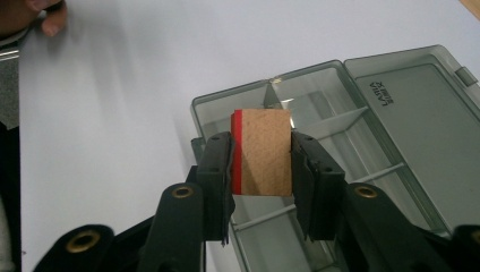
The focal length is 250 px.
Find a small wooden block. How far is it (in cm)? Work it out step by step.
Pixel: (260, 126)
Opposite edges: (260, 109), (262, 194)
Size in the image = √((262 − 260)² + (194 − 109)²) = 85 px
True size ≈ 2.9 cm
Depth = focal length × true size ÷ size in the image = 250 × 2.9 ÷ 85 = 8.5 cm
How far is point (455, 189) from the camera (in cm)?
20.4
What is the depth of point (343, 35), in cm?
27.3
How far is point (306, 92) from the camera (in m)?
0.23
